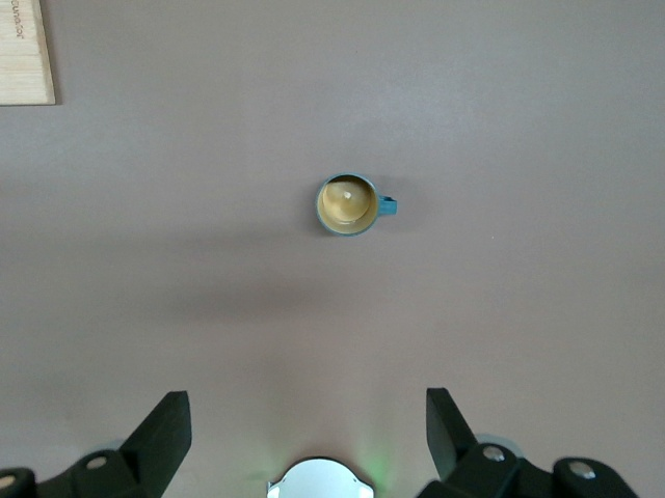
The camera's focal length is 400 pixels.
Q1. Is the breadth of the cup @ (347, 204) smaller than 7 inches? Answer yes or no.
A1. Yes

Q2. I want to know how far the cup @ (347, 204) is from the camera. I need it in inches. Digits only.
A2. 23.4

